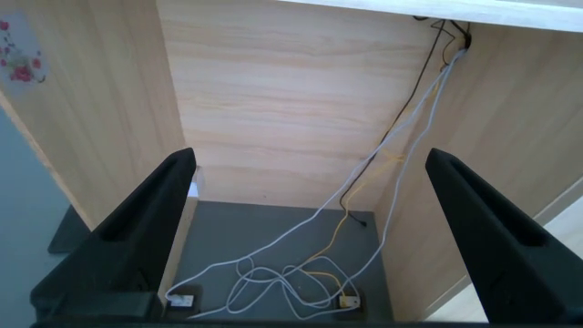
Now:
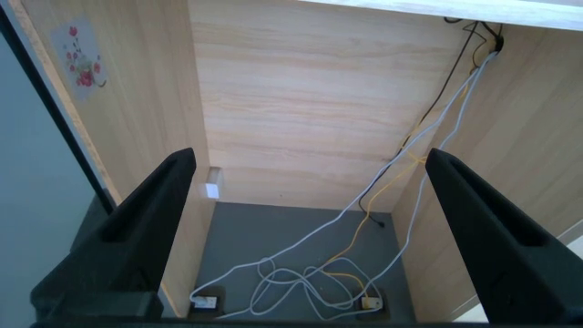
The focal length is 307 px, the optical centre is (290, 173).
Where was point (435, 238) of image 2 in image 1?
[411, 236]
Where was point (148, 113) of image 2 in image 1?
[105, 110]
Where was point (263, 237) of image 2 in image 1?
[243, 235]
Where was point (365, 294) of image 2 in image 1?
[342, 293]
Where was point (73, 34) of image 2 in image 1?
[4, 28]
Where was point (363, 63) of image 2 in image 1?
[334, 61]
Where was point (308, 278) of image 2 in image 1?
[286, 277]
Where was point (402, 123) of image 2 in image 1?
[378, 121]
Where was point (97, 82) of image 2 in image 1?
[37, 77]
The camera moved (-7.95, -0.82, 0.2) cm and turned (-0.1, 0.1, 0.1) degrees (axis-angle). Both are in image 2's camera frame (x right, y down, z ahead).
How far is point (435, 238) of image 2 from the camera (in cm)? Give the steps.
Same point in image 1: (411, 236)
Lens distortion: small
With the camera's turn undone = (411, 236) rotated by (0.1, -0.1, -0.1) degrees = (410, 235)
Shift in x = 410 - 435 = -25 px
Pixels from centre = 410 - 290 = 120 px
Depth = (focal length * move right - pixels from centre * move ahead) / shift = (307 * (-7.95) - 120 * 0.2) / (-25) = (-2440.65 - 24) / (-25) = -2464.65 / (-25) = 98.6 cm
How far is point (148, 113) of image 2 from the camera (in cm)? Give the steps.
Same point in image 1: (105, 110)
Lens distortion: small
With the camera's turn undone = (105, 110) rotated by (0.1, -0.1, -0.1) degrees = (104, 110)
Shift in x = 104 - 148 = -44 px
Pixels from centre = 104 - 290 = -186 px
Depth = (focal length * move right - pixels from centre * move ahead) / shift = (307 * (-7.95) - (-186) * 0.2) / (-44) = (-2440.65 - (-37.2)) / (-44) = -2403.45 / (-44) = 54.6 cm
